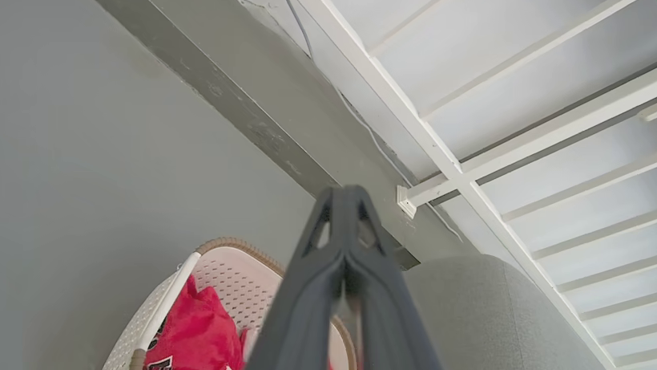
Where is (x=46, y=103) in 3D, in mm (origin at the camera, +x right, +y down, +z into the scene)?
(-376, -109, 507)

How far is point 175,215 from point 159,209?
25 millimetres

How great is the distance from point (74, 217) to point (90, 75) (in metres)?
0.230

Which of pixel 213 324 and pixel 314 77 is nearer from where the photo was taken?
pixel 213 324

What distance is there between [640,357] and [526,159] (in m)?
0.877

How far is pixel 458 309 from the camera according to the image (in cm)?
64.2

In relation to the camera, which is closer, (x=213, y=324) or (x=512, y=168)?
(x=213, y=324)

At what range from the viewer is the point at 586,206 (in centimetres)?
110.3

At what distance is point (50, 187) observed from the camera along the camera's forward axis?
18.50 inches

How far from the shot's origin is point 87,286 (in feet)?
1.503

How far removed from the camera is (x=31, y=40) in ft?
1.721

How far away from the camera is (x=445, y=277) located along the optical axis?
0.706m

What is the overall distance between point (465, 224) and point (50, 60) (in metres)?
1.201

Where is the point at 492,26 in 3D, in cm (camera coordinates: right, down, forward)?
(40.9, -39.8, 95.8)

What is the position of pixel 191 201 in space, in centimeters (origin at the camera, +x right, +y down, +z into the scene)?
(-22.0, 2.5, 62.4)

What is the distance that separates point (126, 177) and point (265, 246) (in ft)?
0.860

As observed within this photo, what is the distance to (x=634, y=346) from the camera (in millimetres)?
1353

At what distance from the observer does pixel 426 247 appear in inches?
41.57

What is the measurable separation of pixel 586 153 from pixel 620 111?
313 mm

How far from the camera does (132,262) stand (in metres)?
0.512

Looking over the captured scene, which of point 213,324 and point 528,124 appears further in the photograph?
point 528,124
